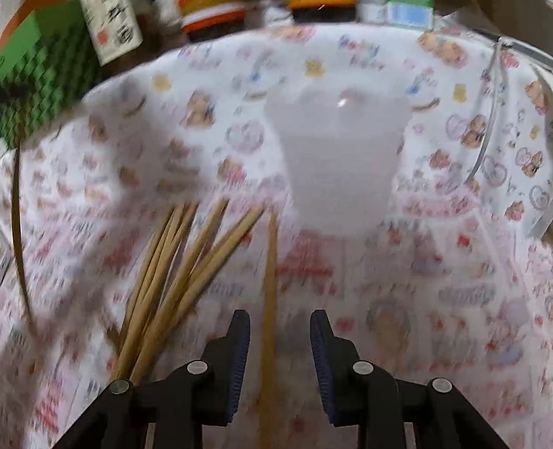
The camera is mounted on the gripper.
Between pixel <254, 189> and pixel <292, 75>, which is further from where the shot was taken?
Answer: pixel <254, 189>
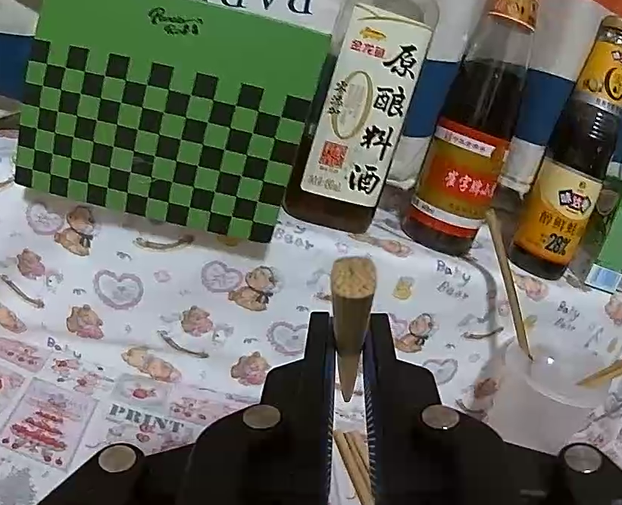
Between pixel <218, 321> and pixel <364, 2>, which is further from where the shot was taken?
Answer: pixel <218, 321>
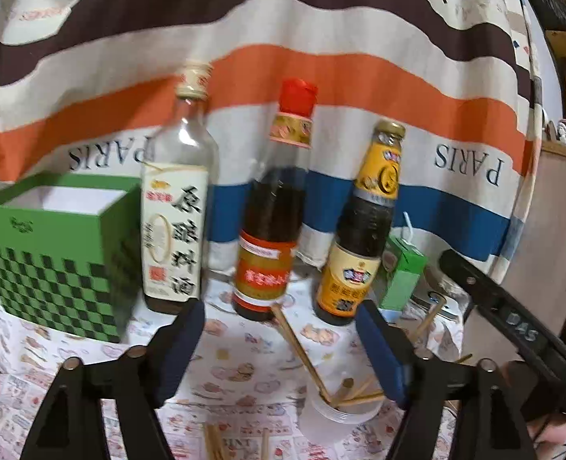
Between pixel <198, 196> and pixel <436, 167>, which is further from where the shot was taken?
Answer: pixel <436, 167>
